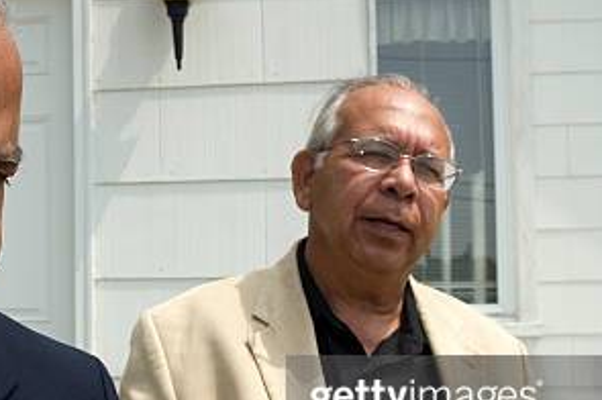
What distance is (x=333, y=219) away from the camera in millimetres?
1857

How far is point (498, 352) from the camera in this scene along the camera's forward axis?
1.88 m

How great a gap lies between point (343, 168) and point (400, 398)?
45 centimetres

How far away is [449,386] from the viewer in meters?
1.81

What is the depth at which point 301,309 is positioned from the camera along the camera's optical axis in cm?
183

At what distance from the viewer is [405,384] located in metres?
1.81

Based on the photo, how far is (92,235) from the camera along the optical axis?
320cm

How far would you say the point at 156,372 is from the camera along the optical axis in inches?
68.4

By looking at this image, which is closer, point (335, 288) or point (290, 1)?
point (335, 288)

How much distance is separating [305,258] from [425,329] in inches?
10.8

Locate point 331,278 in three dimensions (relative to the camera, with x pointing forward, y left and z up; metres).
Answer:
(1.87, -0.06, -0.15)

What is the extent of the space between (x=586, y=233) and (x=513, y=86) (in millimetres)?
839

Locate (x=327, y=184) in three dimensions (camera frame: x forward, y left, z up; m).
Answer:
(1.88, -0.05, 0.03)

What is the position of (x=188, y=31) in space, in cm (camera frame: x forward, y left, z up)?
(327, 38, 57)

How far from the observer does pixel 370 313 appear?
6.19 ft

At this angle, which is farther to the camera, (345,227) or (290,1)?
(290,1)

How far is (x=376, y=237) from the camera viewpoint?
5.99 ft

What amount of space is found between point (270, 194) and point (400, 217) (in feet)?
4.60

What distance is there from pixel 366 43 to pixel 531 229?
2.12m

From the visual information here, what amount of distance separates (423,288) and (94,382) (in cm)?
94
